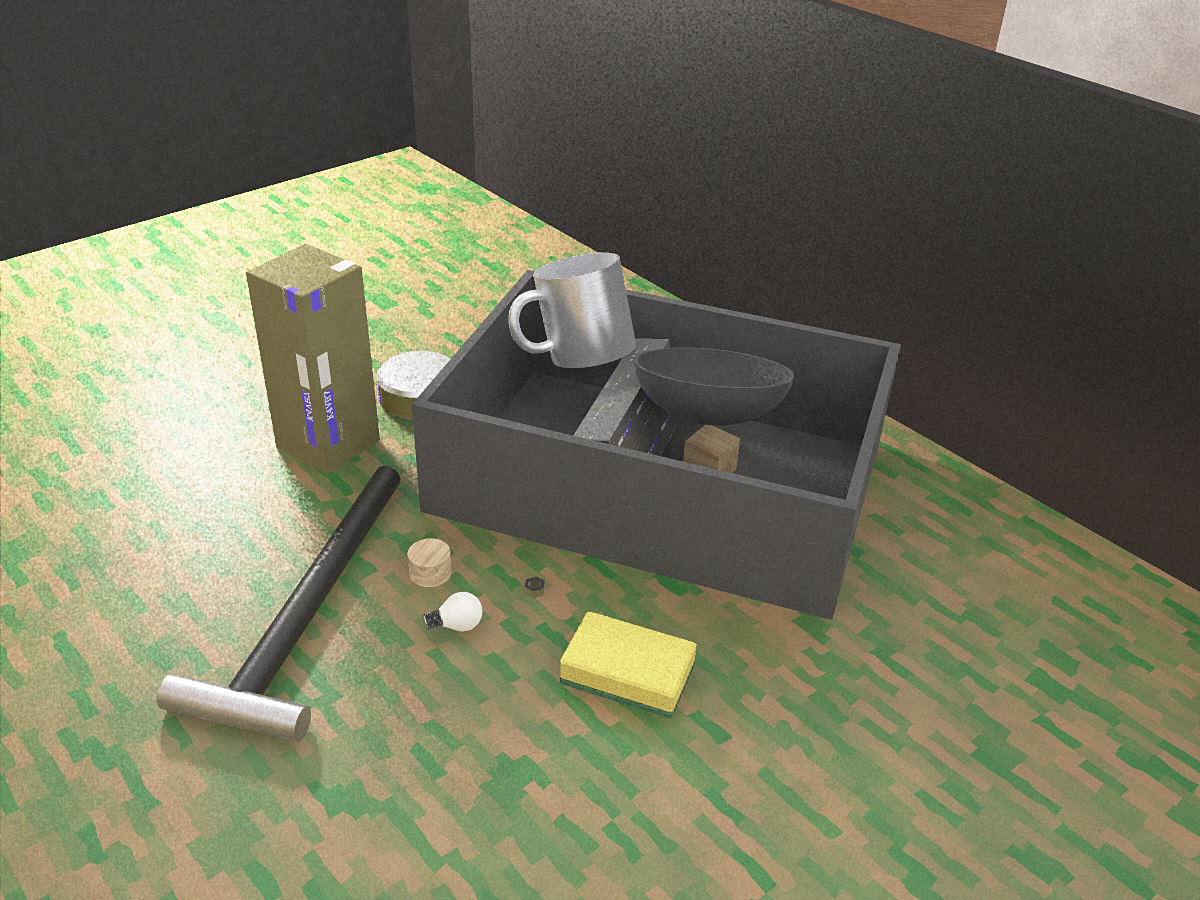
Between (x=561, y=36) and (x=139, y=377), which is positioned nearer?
(x=139, y=377)

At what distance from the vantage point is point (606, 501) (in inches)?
38.11

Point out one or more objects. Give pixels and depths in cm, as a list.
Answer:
- cylinder (429, 562): 96.6 cm
- cube (712, 449): 107.4 cm

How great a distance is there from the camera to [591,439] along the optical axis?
99.0cm

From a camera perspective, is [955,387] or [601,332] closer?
[601,332]

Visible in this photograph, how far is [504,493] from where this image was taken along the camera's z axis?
3.291 feet

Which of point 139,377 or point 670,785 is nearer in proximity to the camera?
point 670,785

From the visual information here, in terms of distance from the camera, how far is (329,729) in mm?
852

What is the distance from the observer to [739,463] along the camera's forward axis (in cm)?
112.0

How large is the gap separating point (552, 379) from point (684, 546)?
1.075ft

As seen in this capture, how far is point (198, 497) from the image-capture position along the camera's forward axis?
3.476 ft

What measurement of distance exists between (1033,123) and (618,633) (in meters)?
0.633

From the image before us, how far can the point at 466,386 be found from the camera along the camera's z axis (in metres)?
1.065

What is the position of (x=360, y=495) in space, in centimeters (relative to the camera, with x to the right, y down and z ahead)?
(-21.5, 4.1, 103.3)

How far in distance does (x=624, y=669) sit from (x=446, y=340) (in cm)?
54.2

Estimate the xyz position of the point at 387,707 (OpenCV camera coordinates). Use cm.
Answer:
(-16.1, 19.5, 87.0)

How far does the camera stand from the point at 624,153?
5.114ft

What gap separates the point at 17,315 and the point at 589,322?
695mm
